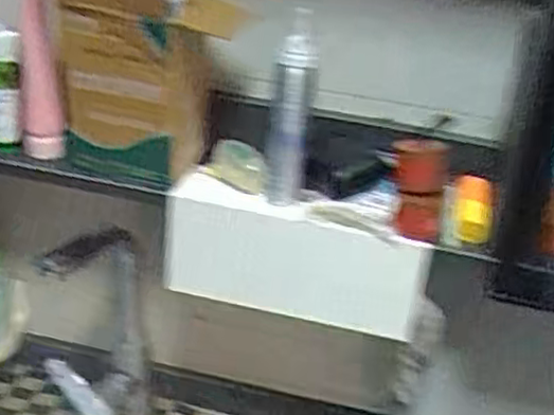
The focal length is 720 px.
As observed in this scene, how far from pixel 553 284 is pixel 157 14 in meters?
0.397

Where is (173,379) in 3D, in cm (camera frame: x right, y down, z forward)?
(-12.7, 21.1, 90.0)

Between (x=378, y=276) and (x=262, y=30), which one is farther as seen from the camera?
(x=378, y=276)

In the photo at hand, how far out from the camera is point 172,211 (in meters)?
0.671

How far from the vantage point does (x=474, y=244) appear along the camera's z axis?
0.606m

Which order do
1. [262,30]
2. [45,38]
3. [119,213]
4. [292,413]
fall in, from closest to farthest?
[262,30], [45,38], [119,213], [292,413]

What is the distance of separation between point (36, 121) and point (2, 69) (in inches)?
2.12

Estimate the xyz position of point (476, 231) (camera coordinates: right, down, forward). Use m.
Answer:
(0.168, 0.020, 0.603)

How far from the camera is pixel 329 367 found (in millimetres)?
807

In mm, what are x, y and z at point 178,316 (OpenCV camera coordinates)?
(-112, 123, 831)

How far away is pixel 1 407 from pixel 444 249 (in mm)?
581

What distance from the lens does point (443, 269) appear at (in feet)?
2.043

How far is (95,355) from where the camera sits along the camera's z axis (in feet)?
2.961

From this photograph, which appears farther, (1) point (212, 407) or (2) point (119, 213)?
(1) point (212, 407)

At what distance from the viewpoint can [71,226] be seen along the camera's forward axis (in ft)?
2.604

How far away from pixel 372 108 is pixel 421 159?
93 millimetres

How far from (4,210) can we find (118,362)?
8.31 inches

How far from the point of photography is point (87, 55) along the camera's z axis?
61.4 centimetres

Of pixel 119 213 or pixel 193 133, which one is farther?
pixel 119 213

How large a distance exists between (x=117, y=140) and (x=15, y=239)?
10.03 inches

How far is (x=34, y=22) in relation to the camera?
25.02 inches

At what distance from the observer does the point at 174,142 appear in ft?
2.092

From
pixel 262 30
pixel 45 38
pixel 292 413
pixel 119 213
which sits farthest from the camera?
pixel 292 413
